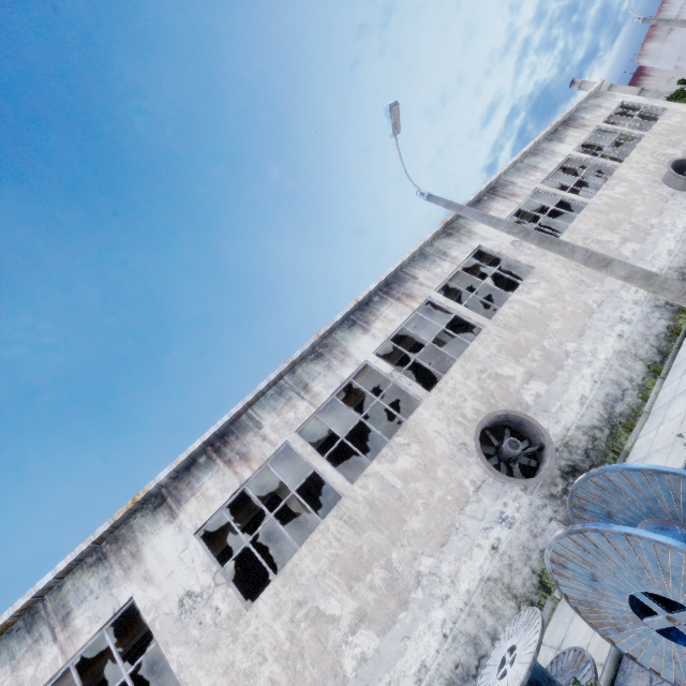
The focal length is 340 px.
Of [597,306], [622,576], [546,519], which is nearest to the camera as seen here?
[622,576]

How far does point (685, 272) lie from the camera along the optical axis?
1391cm

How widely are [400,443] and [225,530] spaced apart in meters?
7.41

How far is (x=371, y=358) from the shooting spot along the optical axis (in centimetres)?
1298

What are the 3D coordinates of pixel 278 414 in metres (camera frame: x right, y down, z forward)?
(-2.27, 2.50, 12.02)

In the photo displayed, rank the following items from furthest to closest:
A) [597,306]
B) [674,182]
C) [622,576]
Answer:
[674,182] → [597,306] → [622,576]

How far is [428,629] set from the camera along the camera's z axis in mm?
8352

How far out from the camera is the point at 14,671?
8641mm

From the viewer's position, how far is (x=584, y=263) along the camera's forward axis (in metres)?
8.95

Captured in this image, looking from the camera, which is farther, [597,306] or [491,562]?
[597,306]

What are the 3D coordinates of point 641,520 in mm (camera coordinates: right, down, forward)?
(3294, 1958, 3785)

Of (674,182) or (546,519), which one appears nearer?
(546,519)

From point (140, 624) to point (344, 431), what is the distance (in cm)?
1329

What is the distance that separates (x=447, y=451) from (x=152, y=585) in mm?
9196

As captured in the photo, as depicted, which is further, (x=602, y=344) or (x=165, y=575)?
(x=602, y=344)

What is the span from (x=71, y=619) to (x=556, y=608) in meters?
12.3

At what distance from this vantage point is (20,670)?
864 centimetres

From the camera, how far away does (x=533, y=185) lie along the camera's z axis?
1825 centimetres

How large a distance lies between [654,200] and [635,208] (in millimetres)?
1177

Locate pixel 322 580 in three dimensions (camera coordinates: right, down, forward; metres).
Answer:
(-0.56, 6.32, 9.12)

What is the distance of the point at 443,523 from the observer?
9.62m

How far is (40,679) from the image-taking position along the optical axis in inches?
335

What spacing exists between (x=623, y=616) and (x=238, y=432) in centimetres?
1049
